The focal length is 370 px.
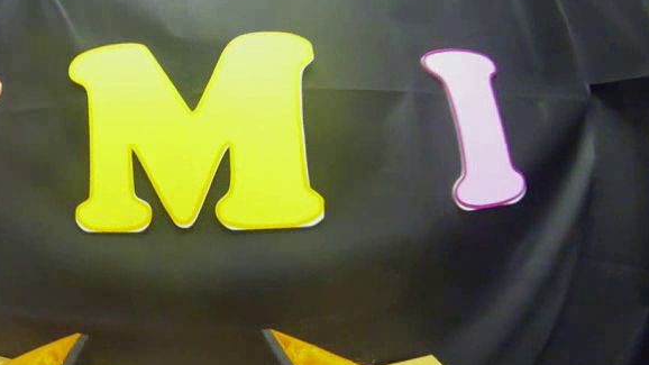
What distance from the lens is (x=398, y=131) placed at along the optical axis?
57.8cm

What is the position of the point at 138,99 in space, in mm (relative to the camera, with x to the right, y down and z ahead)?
(-259, -139, 455)

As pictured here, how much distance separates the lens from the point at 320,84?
543 mm

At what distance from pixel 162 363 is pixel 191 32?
0.635 meters

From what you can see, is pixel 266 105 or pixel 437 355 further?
pixel 437 355

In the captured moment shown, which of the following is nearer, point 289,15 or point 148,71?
point 148,71

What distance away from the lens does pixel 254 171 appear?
0.507 meters

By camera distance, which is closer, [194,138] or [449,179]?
[194,138]

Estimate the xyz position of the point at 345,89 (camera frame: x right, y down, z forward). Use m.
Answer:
(0.040, -0.161, 0.555)

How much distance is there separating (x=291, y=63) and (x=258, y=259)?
0.338m

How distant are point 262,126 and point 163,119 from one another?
0.144 meters

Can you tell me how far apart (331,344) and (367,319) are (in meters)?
0.079

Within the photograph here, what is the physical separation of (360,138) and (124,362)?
1.924 feet

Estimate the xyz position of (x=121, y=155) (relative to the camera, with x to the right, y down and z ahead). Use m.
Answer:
(-0.283, -0.045, 0.450)

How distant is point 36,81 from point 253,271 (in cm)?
47.7

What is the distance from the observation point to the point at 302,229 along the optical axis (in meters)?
0.533

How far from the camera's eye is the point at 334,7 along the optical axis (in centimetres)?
57.0

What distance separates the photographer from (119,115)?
44.6 cm

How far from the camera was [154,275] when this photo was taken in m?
0.473

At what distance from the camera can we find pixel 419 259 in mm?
599

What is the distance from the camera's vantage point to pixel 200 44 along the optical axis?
48.9cm
